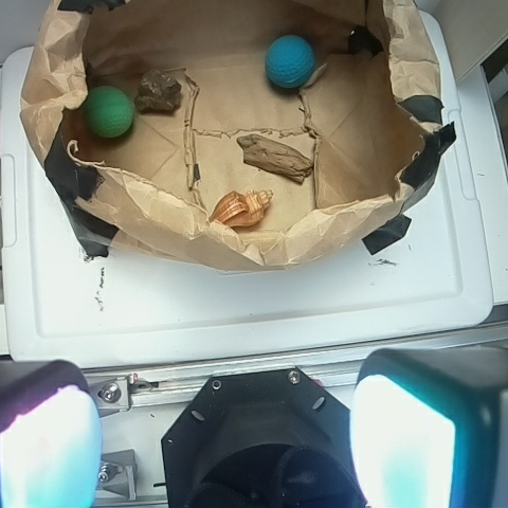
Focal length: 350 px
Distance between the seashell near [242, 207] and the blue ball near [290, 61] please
Going straight from the seashell to the blue ball near [290, 61] covers 0.126 m.
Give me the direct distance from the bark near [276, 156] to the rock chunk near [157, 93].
Going straight from the bark to the rock chunk covers 0.111 m.
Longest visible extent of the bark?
The actual length of the bark is close to 0.068 m.
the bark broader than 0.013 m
yes
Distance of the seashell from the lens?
The distance from the camera to the seashell is 0.266 m.
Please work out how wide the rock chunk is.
The rock chunk is roughly 0.036 m across.
